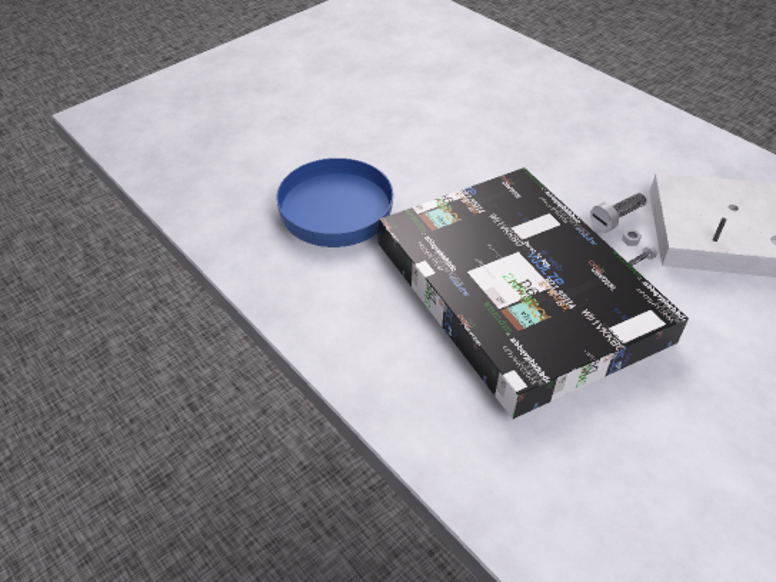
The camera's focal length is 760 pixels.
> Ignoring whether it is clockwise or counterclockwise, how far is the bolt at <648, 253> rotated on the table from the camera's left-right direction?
36 deg
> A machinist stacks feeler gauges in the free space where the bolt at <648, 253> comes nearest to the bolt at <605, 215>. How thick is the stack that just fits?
36 mm
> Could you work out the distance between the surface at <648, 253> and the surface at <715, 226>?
74 mm
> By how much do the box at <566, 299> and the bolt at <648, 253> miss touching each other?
19 mm
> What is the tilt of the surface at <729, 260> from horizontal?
89 deg
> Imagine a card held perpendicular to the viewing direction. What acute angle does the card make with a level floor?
42 deg
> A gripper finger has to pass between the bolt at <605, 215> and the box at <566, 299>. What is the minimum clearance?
34 mm
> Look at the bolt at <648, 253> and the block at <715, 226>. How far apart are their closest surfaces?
6 mm
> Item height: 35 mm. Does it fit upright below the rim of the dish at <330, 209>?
No
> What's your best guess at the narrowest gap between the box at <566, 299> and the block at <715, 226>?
58 mm
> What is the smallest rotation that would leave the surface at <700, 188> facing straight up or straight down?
0 deg
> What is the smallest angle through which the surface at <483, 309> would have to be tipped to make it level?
0 deg
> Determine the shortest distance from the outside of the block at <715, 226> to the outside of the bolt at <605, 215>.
11 mm
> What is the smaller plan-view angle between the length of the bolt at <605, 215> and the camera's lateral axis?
34 deg
